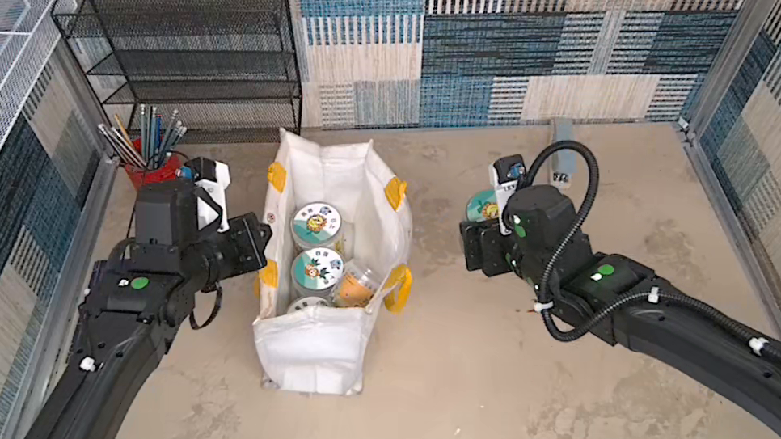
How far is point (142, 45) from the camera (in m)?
1.104
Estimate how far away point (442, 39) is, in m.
1.115
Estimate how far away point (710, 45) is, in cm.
112.7
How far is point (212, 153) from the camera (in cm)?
120.6
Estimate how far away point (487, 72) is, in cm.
117.1
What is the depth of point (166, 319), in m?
0.565
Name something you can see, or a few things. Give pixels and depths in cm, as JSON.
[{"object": "black mesh shelf rack", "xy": [145, 32], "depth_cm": 109.0}, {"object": "pens in cup", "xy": [157, 143], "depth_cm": 106.6}]
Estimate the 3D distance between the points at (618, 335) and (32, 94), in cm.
78.5
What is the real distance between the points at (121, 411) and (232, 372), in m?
0.427
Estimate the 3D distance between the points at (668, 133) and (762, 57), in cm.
22.9
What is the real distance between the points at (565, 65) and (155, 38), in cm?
75.9
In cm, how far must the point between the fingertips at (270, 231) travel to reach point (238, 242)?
10.3
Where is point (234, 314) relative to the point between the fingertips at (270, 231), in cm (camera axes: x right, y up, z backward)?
-2.7, -9.2, 9.0
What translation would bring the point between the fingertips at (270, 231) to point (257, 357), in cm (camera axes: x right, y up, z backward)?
-1.5, -16.5, 1.3
